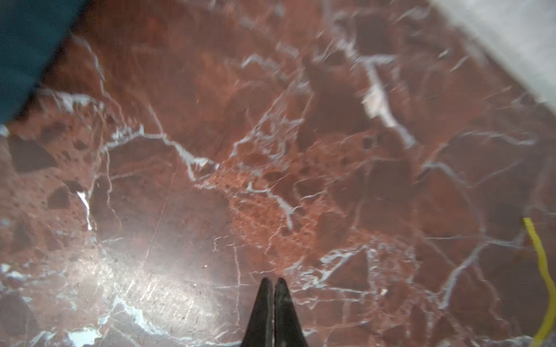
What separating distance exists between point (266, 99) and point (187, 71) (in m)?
0.062

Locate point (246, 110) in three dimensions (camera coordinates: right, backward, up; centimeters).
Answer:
(-2.0, -15.7, 4.9)

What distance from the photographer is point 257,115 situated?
158 millimetres

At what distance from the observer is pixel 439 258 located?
0.196m

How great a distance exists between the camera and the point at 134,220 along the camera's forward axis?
14.9 cm

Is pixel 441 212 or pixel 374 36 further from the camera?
pixel 441 212

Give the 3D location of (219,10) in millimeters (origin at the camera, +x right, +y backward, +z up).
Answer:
(-39, -149, 117)

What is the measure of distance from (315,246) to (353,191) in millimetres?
57

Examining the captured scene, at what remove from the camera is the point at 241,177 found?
15.9 centimetres

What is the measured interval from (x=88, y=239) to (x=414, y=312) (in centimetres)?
29.4

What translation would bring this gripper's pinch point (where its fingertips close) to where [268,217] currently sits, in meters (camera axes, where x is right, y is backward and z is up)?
(-0.001, -0.071, 0.017)

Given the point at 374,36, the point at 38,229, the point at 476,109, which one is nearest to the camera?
the point at 38,229

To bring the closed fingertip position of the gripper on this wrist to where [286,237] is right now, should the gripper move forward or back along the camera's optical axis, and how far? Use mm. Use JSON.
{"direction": "forward", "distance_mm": 74}

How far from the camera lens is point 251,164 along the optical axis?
6.30 inches

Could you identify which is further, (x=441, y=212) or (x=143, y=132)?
(x=441, y=212)

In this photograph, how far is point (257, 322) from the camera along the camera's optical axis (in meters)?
0.066

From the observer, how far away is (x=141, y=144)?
14.6 cm

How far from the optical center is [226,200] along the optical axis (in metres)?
0.159

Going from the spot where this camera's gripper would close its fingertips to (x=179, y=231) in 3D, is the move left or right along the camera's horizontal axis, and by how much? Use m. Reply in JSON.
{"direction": "left", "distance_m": 0.070}

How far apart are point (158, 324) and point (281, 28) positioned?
24.3cm

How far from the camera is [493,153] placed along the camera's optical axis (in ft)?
0.649

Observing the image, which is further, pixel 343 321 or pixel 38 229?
pixel 343 321

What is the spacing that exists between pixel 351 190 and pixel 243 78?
12.8 cm

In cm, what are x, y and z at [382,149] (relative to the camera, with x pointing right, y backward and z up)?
(10.2, -17.8, 2.2)

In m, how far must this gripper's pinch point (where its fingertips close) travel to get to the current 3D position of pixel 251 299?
0.089

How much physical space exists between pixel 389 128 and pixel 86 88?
0.242 metres

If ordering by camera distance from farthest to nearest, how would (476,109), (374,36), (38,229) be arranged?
(476,109) > (374,36) > (38,229)
